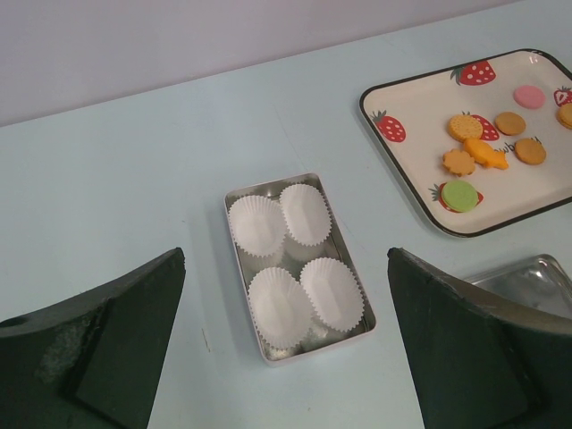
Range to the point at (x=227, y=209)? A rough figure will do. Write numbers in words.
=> three hundred eighty-seven millimetres
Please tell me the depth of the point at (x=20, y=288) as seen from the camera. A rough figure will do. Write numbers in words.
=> three hundred eighty-four millimetres
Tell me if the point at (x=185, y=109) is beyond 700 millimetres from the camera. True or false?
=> false
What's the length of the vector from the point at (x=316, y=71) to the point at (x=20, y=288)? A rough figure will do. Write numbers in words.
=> four hundred ninety-seven millimetres
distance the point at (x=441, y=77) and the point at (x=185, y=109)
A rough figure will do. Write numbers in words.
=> four hundred two millimetres
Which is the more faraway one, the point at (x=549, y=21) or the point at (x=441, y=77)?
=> the point at (x=549, y=21)
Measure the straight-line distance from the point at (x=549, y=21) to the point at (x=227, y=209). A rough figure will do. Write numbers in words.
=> six hundred ninety millimetres
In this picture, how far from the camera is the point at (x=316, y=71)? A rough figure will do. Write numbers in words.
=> five hundred fifty-nine millimetres
